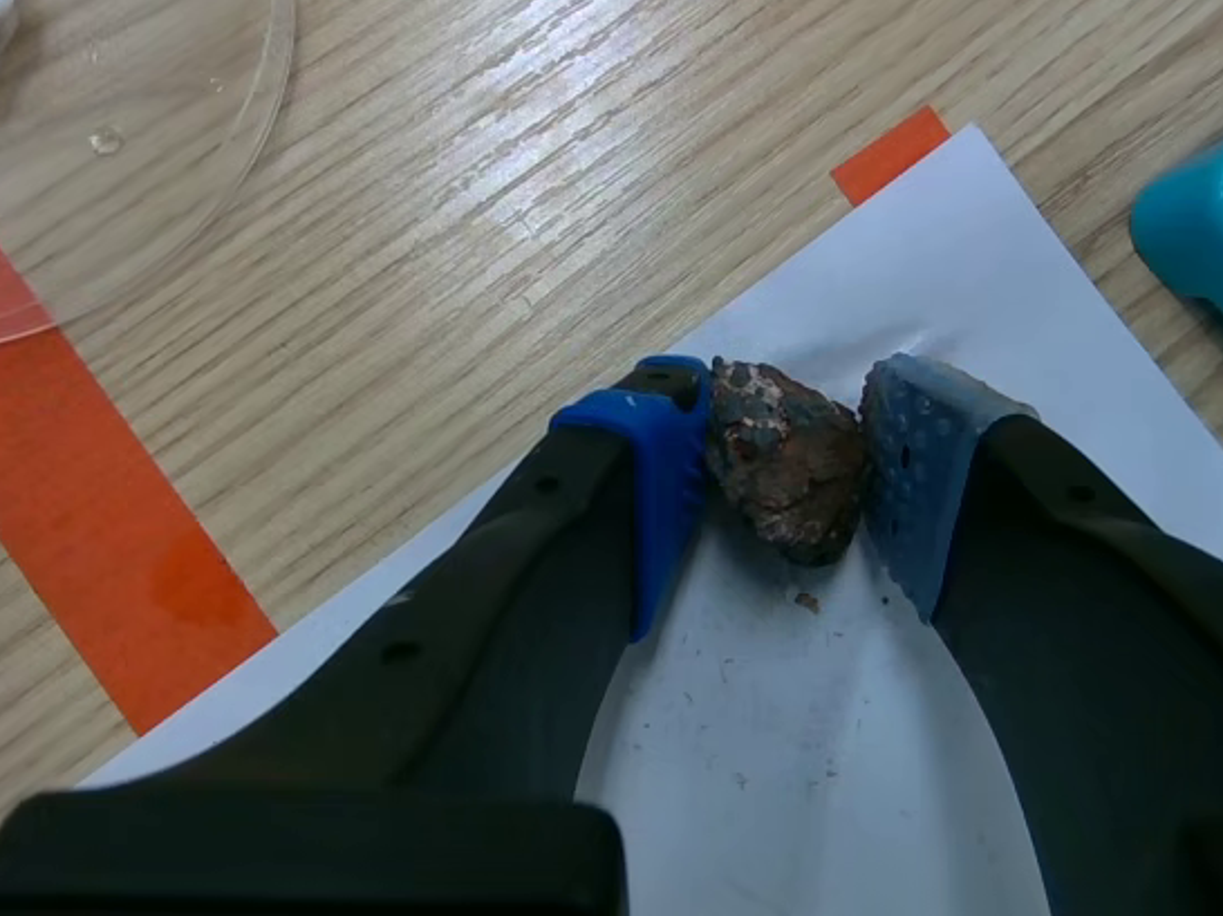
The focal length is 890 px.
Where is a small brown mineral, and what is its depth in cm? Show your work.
Position in the image: (782, 446)
Edge pixels: (706, 458), (862, 470)
Span in the image = sqrt((862 - 706)^2 + (470 - 458)^2) = 156 px
Physical span ≈ 1.9 cm
Depth = focal length * physical span / span in the image = 890 * 1.9 / 156 = 10.8 cm
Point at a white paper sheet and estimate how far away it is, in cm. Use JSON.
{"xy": [794, 760], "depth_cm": 11.3}
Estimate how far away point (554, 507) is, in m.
0.094
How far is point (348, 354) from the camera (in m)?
0.117
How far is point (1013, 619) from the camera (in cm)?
10.0
